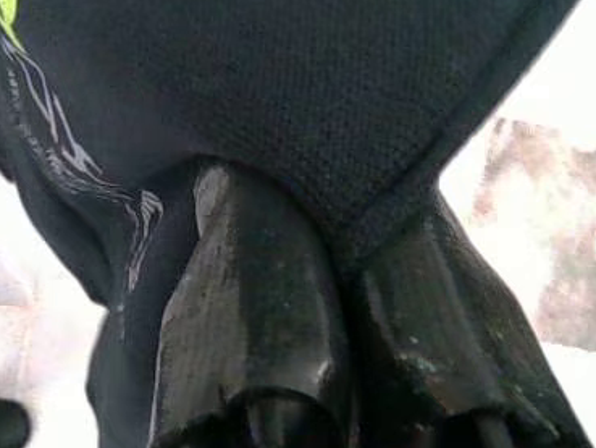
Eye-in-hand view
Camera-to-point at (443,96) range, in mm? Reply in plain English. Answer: Maybe 70 millimetres.
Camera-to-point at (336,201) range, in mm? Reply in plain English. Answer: Maybe 68 millimetres.
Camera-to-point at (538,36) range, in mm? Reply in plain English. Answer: Maybe 72 millimetres.
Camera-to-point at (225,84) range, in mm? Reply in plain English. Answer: Maybe 76 millimetres.
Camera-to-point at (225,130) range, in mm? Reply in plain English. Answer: Maybe 76 millimetres.
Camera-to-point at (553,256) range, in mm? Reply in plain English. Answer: Maybe 937 millimetres.
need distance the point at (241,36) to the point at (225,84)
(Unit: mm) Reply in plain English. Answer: They're about 6 millimetres apart.
